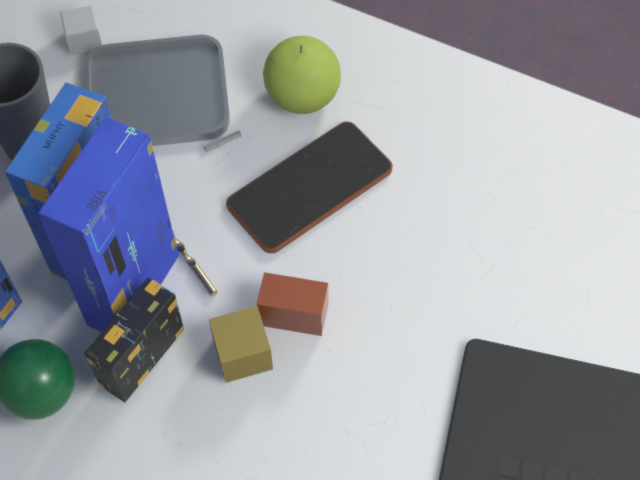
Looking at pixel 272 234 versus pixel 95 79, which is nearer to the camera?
pixel 272 234

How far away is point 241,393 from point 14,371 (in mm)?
189

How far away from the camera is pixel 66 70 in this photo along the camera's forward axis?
1.141 metres

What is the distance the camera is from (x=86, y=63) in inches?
44.53

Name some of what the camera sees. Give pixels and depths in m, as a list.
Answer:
- tray (163,86): 1.127 m

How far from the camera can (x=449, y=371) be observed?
980mm

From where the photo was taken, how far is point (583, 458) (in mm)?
929

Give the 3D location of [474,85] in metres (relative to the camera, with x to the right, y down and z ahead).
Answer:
(0.153, -0.153, 1.129)

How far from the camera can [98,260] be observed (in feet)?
2.856

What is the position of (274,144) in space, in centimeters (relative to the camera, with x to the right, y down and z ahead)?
(-4.4, -9.2, 109.6)

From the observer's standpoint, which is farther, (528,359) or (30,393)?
(528,359)

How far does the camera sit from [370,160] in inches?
42.38

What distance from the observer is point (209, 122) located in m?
1.105

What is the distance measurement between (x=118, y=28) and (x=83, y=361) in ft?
1.209

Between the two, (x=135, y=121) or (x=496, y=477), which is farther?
(x=135, y=121)

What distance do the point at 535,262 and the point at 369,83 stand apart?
0.816 ft

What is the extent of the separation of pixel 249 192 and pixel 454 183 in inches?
7.58

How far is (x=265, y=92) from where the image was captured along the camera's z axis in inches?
44.35
